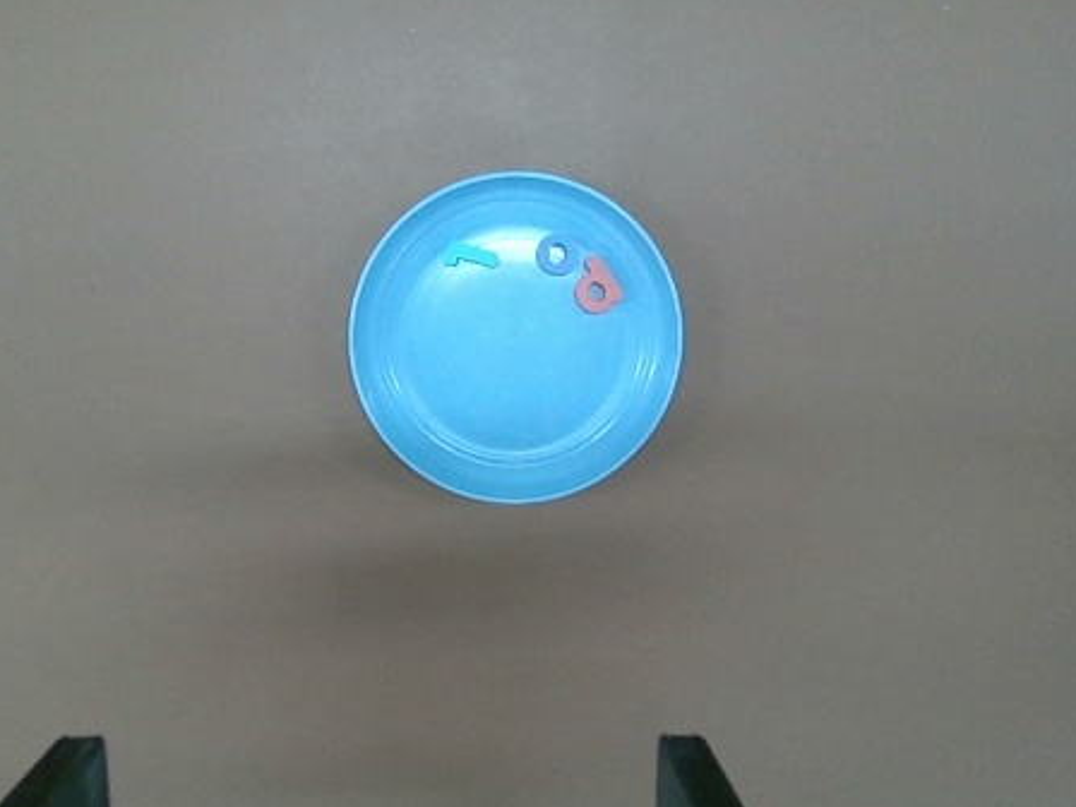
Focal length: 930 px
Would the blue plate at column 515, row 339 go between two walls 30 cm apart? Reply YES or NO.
YES.
